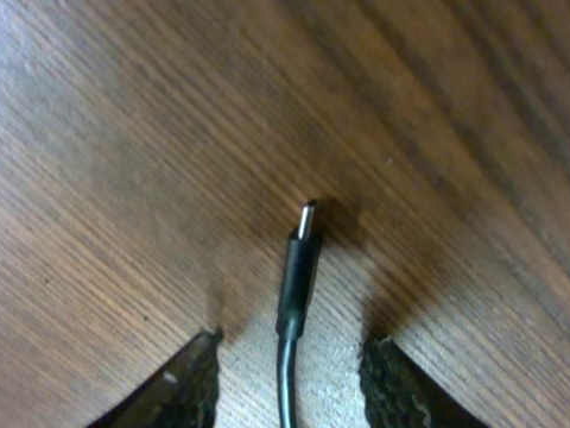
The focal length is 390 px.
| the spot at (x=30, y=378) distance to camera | 0.115 m |
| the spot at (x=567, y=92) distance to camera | 0.073 m |
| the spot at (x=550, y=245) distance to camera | 0.083 m |
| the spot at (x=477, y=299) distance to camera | 0.089 m |
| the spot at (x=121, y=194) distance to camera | 0.092 m |
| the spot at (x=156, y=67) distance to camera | 0.081 m |
